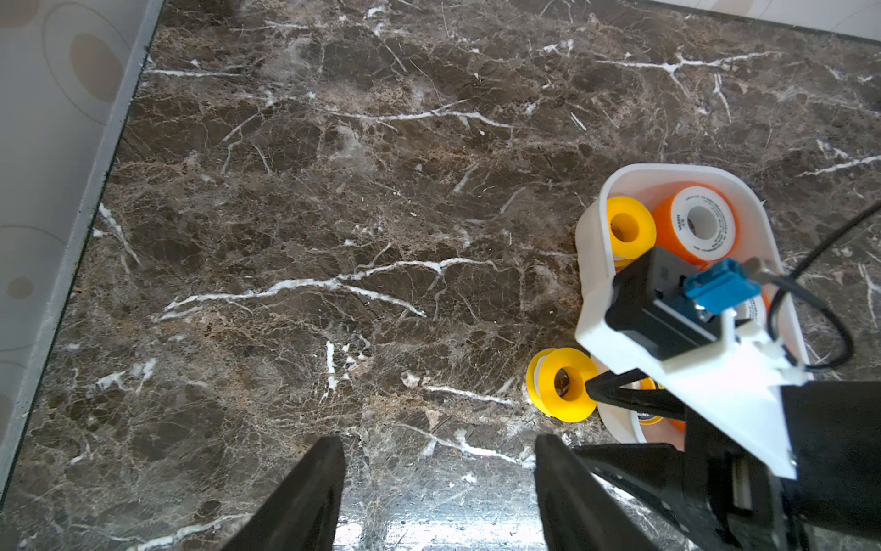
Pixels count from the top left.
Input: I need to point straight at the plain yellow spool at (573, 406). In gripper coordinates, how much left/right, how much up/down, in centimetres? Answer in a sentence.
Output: The sideways and vertical offset from the gripper's axis to the plain yellow spool at (573, 406) is 11.7 cm right and 12.6 cm down.
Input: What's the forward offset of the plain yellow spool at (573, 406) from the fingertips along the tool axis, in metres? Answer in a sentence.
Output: For the fingertips to be even with the plain yellow spool at (573, 406), the arm must advance 0.126 m.
